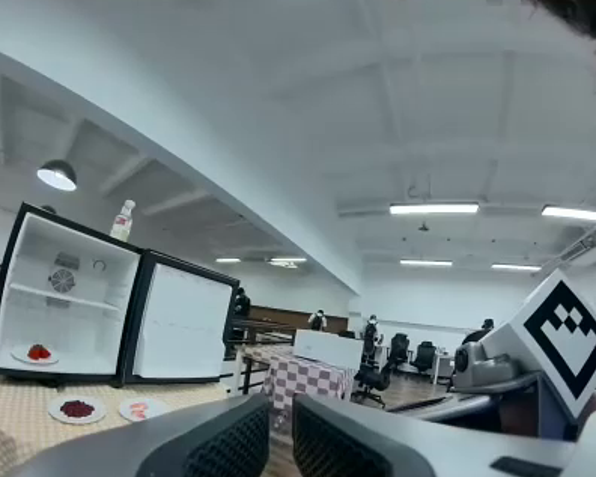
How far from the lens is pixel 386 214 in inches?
177.04

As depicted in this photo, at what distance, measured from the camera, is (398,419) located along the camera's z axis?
65mm

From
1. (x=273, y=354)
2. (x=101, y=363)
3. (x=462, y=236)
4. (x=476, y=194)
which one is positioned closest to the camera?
(x=101, y=363)

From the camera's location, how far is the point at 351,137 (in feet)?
10.370

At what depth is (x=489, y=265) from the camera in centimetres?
538.7

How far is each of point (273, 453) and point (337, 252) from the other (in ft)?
12.535

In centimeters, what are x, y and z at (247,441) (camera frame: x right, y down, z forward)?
(-2.1, 8.8, 7.4)

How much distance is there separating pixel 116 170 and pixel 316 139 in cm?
347.9

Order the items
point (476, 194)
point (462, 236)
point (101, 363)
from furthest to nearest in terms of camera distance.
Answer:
point (462, 236) > point (476, 194) > point (101, 363)

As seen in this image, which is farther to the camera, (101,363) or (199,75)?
(199,75)

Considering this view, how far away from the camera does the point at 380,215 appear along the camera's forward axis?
4577mm

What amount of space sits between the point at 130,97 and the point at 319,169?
293.7 cm

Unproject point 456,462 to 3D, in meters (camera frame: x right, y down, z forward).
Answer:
(0.046, 0.058, 0.037)

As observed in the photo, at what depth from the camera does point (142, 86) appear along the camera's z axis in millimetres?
1392

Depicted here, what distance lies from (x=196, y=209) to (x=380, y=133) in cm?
382.0

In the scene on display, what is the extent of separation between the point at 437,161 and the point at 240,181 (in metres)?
2.908

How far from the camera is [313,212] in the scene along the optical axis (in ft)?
12.618

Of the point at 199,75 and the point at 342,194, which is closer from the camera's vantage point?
the point at 199,75

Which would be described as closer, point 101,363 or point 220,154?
point 101,363

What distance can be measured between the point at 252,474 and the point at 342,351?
1.882 meters

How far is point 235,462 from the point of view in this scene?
0.064 m

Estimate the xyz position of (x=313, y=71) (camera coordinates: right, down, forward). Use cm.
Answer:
(19.8, -187.2, 234.3)

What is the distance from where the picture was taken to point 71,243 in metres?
0.559
